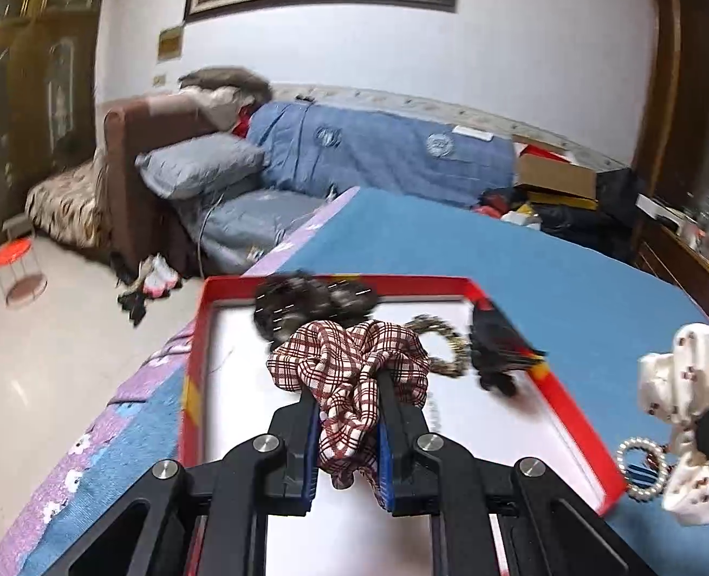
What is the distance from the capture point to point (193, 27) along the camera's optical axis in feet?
5.614

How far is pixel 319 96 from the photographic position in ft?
5.859

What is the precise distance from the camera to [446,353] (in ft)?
0.890

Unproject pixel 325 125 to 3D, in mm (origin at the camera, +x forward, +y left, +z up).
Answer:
(1631, 151, 874)

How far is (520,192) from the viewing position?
4.123 feet

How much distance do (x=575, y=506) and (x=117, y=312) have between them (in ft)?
5.911

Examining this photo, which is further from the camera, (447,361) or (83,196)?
(83,196)

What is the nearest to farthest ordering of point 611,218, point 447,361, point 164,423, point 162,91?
1. point 164,423
2. point 447,361
3. point 611,218
4. point 162,91

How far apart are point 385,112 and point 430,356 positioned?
1728 millimetres

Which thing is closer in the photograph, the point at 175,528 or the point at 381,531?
the point at 175,528

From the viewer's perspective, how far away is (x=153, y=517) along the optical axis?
4.7 cm

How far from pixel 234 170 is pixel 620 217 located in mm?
1859

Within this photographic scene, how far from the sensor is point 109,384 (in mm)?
1010

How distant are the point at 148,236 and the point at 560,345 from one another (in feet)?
5.898

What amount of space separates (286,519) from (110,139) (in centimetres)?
171.3

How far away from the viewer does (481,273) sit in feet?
1.387

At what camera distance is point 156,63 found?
1941mm

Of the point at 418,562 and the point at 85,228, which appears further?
the point at 85,228

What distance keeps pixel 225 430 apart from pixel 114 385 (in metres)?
1.239

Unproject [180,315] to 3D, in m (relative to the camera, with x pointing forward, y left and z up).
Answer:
(1.408, 0.819, -0.127)

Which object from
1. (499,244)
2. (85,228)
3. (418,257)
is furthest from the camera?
(85,228)

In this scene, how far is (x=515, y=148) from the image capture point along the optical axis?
4.672 feet

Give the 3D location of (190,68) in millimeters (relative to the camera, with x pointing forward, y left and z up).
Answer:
(1905, 1240, 1689)
